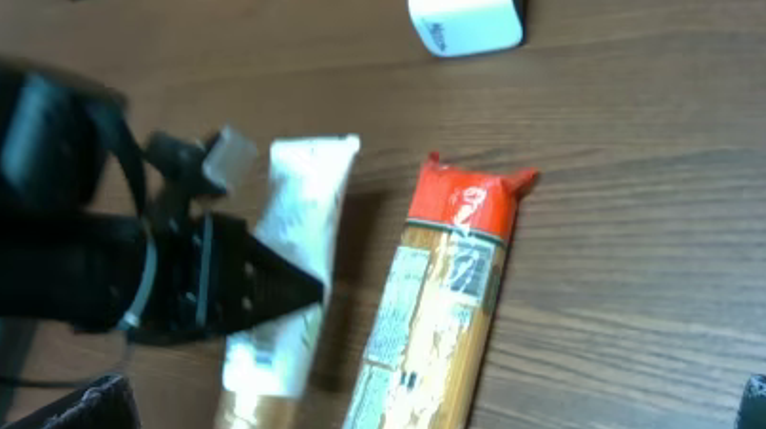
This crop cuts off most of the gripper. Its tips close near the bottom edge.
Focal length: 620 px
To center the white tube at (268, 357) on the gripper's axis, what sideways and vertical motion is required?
11.0 centimetres left, 20.1 centimetres down
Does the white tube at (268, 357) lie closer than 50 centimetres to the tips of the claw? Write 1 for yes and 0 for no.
1
